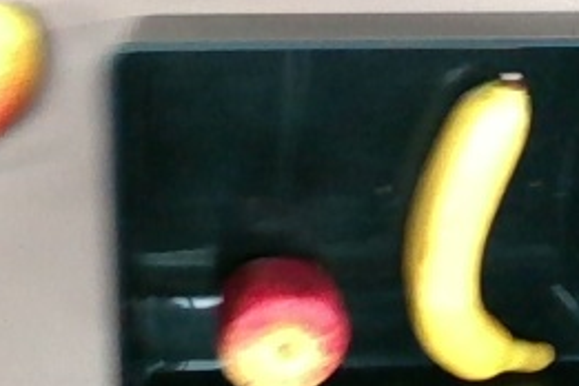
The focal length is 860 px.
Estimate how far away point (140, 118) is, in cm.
48.0
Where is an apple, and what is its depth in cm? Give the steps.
Location: (287, 327)
Opposite edges: (218, 328), (349, 328)
Size in the image = 349 - 218 = 131 px
Actual size ≈ 7.1 cm
Distance from the camera = focal length * actual size / size in the image = 860 * 7.1 / 131 = 46.6 cm
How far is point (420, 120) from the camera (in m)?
0.489
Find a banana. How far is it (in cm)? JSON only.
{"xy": [482, 134], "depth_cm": 45.6}
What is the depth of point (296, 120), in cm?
48.6
